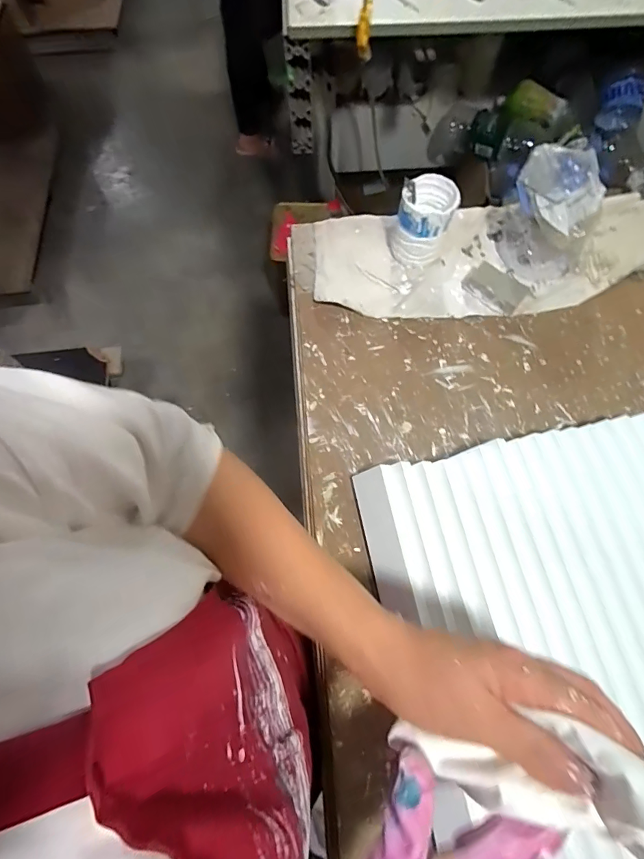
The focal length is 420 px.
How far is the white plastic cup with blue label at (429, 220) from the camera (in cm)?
51.6
